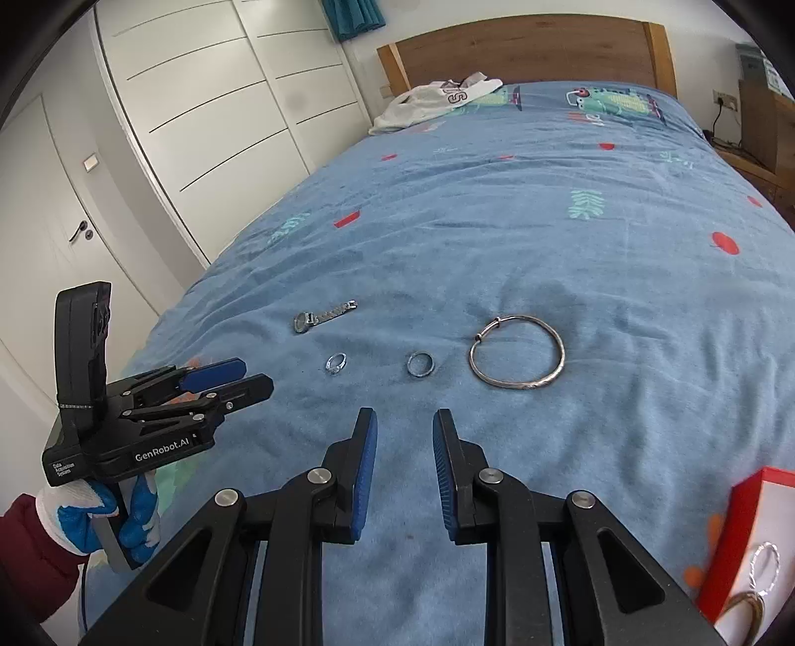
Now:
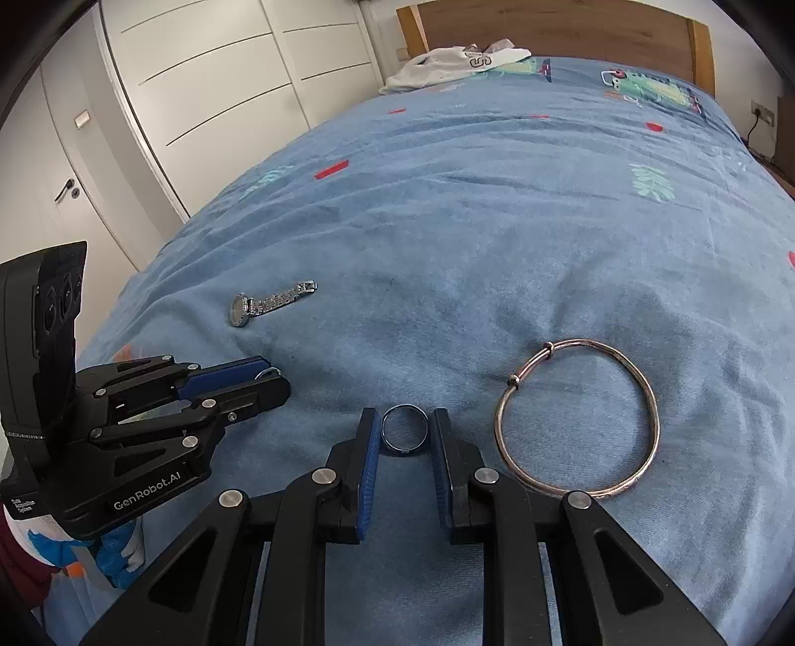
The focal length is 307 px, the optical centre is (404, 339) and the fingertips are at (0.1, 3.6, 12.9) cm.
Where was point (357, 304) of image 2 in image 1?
[386, 311]
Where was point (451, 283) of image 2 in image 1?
[441, 293]
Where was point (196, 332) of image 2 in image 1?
[264, 341]
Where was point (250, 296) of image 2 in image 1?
[310, 312]
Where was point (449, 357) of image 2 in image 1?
[442, 332]
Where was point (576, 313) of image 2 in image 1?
[512, 301]
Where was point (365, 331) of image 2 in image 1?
[393, 324]
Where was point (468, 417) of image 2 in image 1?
[455, 357]
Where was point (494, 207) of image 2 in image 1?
[465, 244]
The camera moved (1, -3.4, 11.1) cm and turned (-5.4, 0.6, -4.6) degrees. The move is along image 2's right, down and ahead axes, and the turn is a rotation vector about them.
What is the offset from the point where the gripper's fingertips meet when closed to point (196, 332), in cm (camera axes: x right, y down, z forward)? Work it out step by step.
Same point in image 1: (264, 341)
Lens distortion: too large to triangulate
Estimated depth ≈ 20.0 cm
Right of the camera ≈ -16.3 cm
Down from the camera ≈ -0.5 cm
Offset = (right, down, depth) - fingertips = (-16.3, -0.5, 20.0) - (0.1, 3.6, 12.9) = (-16.4, -4.1, 7.1) cm
Between the fingers? no
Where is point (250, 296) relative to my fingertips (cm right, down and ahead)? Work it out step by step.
Same point in image 1: (310, 312)
Lens distortion: too large to triangulate
Estimated depth ≈ 20.2 cm
Right of the camera ≈ -11.2 cm
Down from the camera ≈ -3.1 cm
Offset = (right, down, depth) - fingertips = (-11.2, -3.1, 20.2) - (0.1, 3.6, 12.9) = (-11.3, -6.7, 7.3) cm
Between the fingers? no
